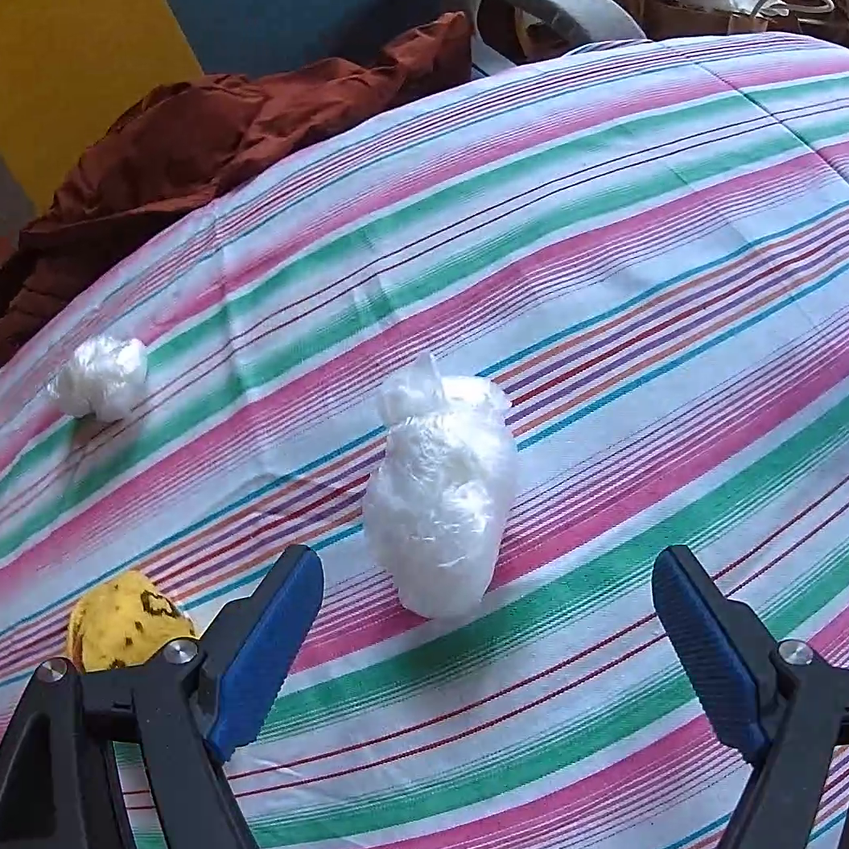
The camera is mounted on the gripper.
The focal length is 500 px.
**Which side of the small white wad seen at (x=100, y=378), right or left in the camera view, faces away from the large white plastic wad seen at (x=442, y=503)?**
Left.

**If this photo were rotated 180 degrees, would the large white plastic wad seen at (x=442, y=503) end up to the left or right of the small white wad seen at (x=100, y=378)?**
Left.

